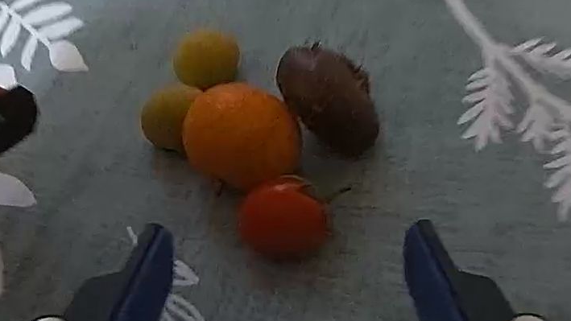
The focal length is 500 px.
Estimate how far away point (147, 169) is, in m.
0.19
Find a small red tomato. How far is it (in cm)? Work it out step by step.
Location: (282, 214)
Edge pixels: (239, 221), (328, 214)
Size in pixels = √((328 − 239)² + (221 − 214)²) = 89 px
Real size ≈ 2.7 cm
Distance from the camera = focal length × real size ÷ size in pixels = 500 × 2.7 ÷ 89 = 15.2 cm
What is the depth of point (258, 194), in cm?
14.7
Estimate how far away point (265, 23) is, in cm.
23.9
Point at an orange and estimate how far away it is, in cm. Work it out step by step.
Location: (242, 134)
Edge pixels: (189, 110), (298, 163)
Size in pixels = √((298 − 189)² + (163 − 110)²) = 121 px
Real size ≈ 4.0 cm
Distance from the camera = focal length × real size ÷ size in pixels = 500 × 4.0 ÷ 121 = 16.5 cm
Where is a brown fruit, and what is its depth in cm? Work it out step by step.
Location: (326, 91)
Edge pixels: (287, 51), (375, 139)
Size in pixels = √((375 − 287)² + (139 − 51)²) = 124 px
Real size ≈ 4.3 cm
Distance from the camera = focal length × real size ÷ size in pixels = 500 × 4.3 ÷ 124 = 17.3 cm
